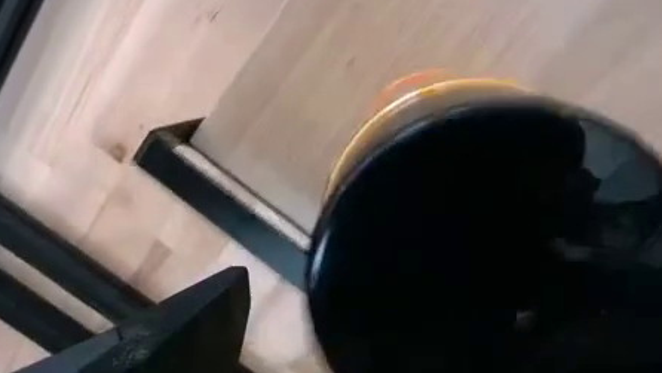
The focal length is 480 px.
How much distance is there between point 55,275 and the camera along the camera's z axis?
346 millimetres

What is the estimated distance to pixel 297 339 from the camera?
34.9 cm

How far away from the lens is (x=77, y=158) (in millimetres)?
338

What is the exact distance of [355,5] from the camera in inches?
5.90

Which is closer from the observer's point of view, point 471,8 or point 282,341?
point 471,8

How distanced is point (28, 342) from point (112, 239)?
121 mm

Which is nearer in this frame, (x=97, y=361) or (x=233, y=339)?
(x=97, y=361)

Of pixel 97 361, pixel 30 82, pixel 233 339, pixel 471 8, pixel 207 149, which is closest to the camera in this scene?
pixel 97 361

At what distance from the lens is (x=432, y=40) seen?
15.0 cm

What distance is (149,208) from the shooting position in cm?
33.9

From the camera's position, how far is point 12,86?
0.331m

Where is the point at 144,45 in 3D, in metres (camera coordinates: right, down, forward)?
(-0.118, -0.089, 0.312)

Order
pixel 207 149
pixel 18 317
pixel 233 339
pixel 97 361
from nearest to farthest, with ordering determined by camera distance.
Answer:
pixel 97 361 → pixel 233 339 → pixel 207 149 → pixel 18 317

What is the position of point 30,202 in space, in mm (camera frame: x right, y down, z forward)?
(-215, 12, 351)

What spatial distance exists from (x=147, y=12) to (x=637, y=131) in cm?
27.9

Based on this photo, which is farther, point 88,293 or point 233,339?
point 88,293

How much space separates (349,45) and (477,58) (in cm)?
4.0

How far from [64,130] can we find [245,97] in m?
0.230

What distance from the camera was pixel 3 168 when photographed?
1.138ft

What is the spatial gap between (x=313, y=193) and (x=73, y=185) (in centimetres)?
24.9

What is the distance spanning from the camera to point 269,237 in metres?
0.154

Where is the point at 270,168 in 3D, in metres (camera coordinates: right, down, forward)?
(-0.020, -0.006, 0.166)
